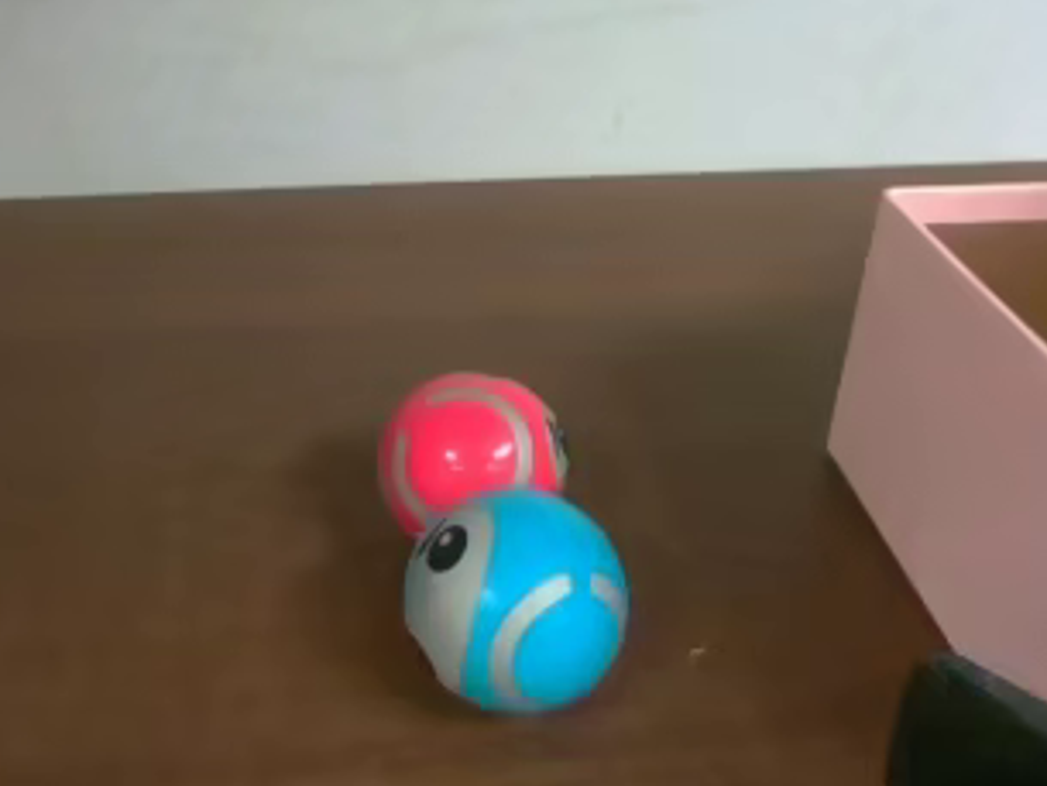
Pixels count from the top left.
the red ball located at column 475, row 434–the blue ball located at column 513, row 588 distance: 6.4 centimeters
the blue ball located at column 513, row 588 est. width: 5.6 centimeters
